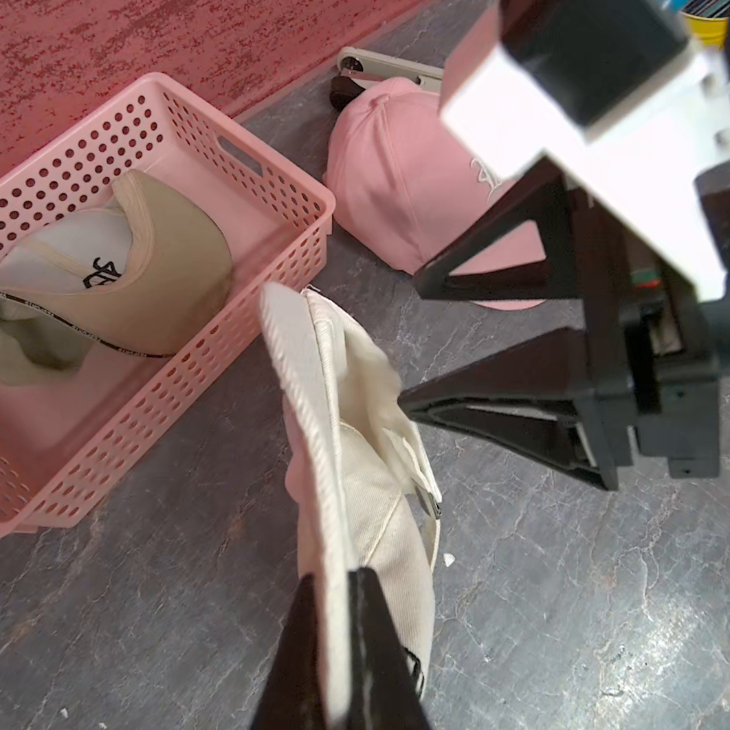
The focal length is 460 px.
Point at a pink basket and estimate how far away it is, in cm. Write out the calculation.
Position in the image: (29, 451)
Edges: (14, 170), (186, 408)
Span in the image = sqrt((186 - 14)**2 + (408 - 170)**2) = 294 px
Real span ~ 26.2 cm
Depth = focal length * real span / span in the image = 460 * 26.2 / 294 = 41.0 cm
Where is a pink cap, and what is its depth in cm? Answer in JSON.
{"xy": [409, 185], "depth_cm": 39.9}
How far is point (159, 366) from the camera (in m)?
0.426
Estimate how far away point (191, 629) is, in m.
0.340
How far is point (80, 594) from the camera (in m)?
0.352
